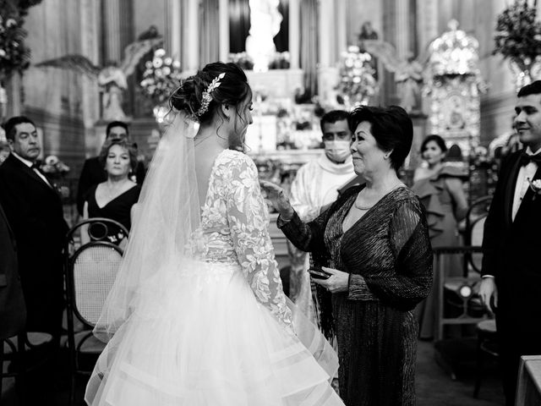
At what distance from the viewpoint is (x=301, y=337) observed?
2.42 meters

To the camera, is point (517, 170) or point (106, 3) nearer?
point (517, 170)

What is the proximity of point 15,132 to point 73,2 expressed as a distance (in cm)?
1158

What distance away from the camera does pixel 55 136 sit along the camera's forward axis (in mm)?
13805

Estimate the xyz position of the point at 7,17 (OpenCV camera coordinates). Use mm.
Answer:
(-4089, -2882, 9797)

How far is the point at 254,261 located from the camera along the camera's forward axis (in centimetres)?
217

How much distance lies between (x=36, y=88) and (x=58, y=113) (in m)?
0.86

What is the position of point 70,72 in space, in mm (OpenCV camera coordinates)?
(-4650, -3037, 14672)

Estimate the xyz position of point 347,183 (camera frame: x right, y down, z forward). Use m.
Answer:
(0.44, -0.12, 3.66)

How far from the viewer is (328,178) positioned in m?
3.84

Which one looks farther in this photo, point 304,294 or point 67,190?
point 67,190

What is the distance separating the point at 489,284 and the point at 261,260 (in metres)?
1.40

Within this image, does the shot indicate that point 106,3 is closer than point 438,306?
No

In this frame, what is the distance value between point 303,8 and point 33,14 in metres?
6.03

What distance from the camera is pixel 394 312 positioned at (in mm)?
2424

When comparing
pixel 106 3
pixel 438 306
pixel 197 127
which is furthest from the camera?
pixel 106 3

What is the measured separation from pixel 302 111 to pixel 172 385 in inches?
451

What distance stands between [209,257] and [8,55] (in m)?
8.52

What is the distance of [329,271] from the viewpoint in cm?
242

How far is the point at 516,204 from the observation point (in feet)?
9.82

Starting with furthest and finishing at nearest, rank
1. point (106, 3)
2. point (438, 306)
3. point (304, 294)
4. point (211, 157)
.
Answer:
point (106, 3)
point (438, 306)
point (304, 294)
point (211, 157)

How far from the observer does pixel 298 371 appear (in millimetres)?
2146

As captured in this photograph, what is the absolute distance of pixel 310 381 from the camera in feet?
6.98
